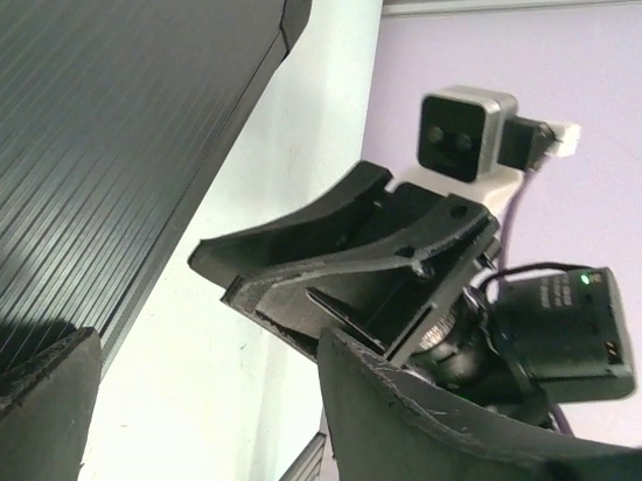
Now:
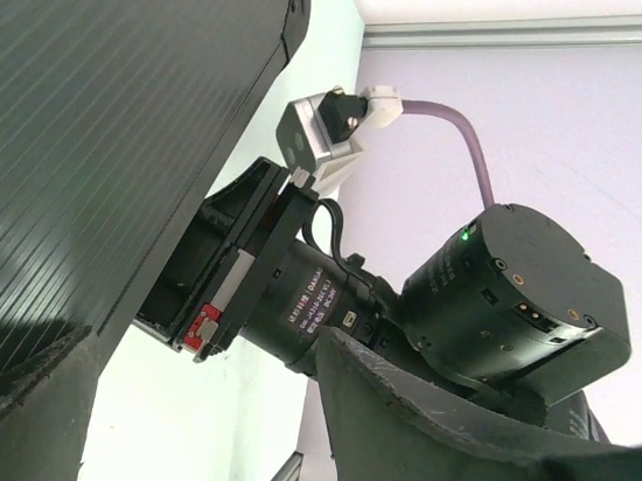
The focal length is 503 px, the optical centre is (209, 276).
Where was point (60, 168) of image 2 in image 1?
moved
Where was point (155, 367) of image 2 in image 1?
[170, 360]
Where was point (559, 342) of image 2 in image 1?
moved
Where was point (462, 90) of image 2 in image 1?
[491, 58]
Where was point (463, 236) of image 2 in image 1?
moved
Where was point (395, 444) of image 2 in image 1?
on the gripper
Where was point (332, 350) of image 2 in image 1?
on the gripper
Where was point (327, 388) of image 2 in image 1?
on the gripper
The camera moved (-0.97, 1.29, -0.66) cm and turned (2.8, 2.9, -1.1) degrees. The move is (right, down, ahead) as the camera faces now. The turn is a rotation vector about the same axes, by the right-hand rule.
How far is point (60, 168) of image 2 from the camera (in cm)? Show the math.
Same point in image 1: it moved, so can't triangulate
Depth ≈ 12.8 cm
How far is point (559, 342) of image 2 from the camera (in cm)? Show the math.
Same point in image 1: it moved, so can't triangulate
Depth ≈ 18.6 cm
